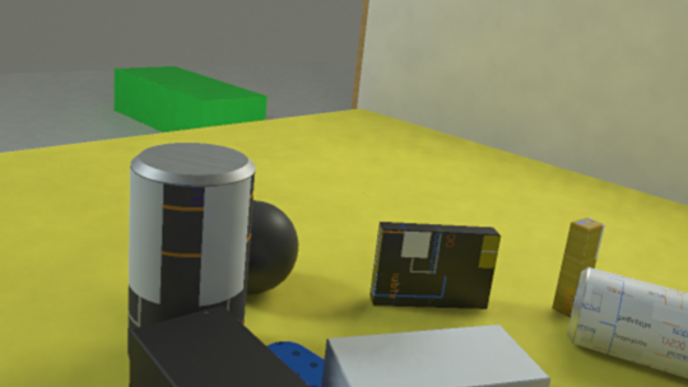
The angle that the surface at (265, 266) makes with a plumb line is 1°.
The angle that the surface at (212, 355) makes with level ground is 0°.
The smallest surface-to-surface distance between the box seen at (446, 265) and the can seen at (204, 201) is 10.7 centimeters.
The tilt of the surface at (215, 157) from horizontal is 0°.
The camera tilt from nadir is 70°.
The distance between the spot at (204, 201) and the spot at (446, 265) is 20.7 centimeters.
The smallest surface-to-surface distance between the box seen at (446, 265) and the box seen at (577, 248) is 5.3 centimeters.
